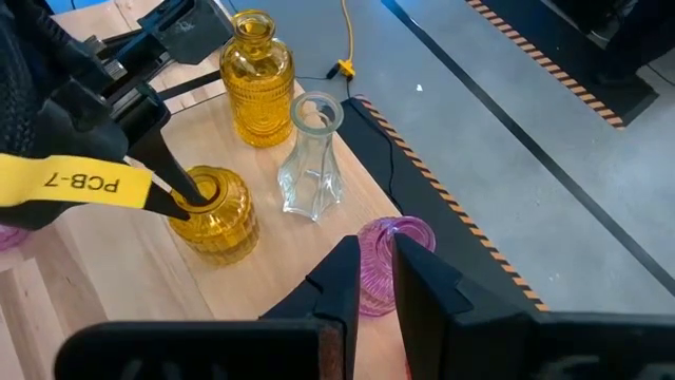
Seen from the wrist camera, the yellow vase seen at (256, 58) is offset from the fingertips by 8.2 cm to the left.
Straight-line range from the fingertips to the pink ribbed vase seen at (375, 233): 11.3 cm.
Along where the gripper points, the separation between its tips and the yellow vase seen at (256, 58) is 20.0 cm.
